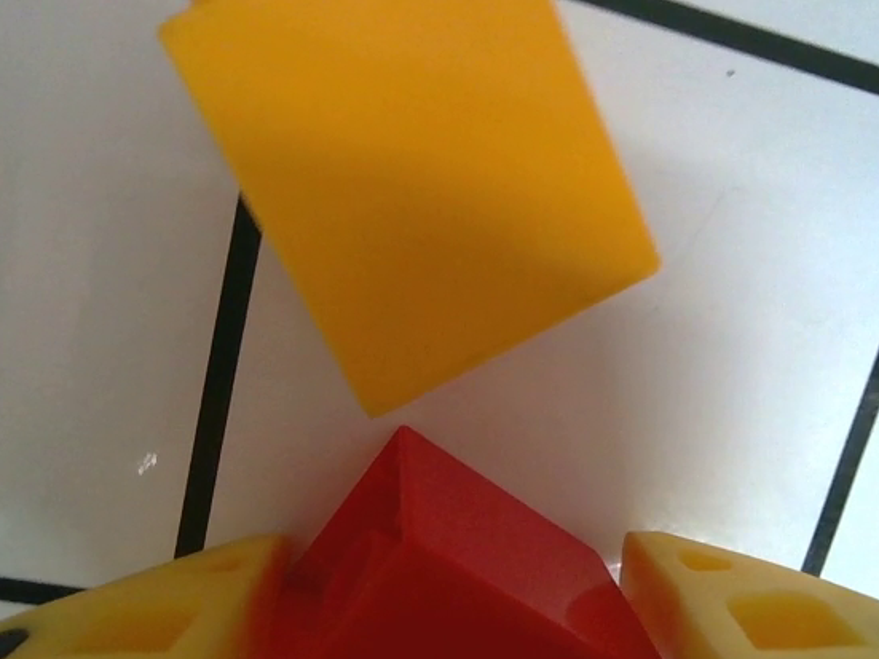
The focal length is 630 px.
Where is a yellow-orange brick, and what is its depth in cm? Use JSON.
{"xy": [410, 185], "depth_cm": 5.6}
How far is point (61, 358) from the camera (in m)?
0.09
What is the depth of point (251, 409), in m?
0.09
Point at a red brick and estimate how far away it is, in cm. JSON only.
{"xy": [466, 608], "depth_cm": 6.8}
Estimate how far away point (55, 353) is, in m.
0.09
